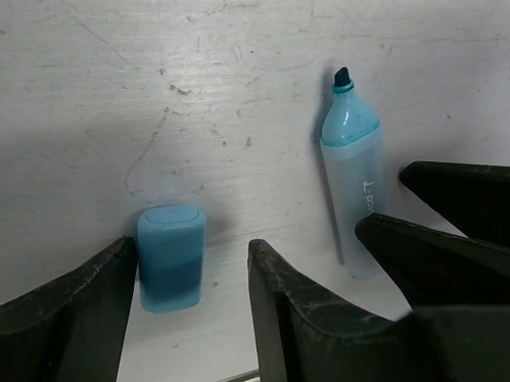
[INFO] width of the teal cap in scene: 22mm
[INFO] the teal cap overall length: 39mm
